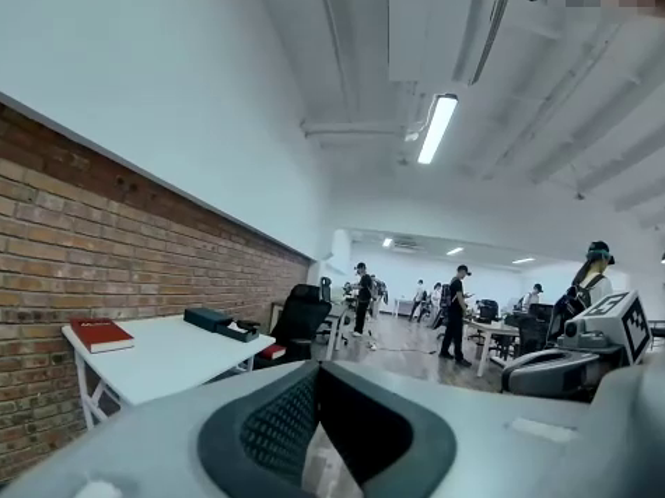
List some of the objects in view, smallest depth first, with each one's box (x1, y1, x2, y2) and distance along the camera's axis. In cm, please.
ceiling light: [419, 95, 458, 164], 152.4 cm
black office chair: [253, 284, 332, 368], 202.0 cm
black office chair: [476, 299, 500, 323], 383.0 cm
white ceiling air conditioner: [391, 239, 419, 253], 507.2 cm

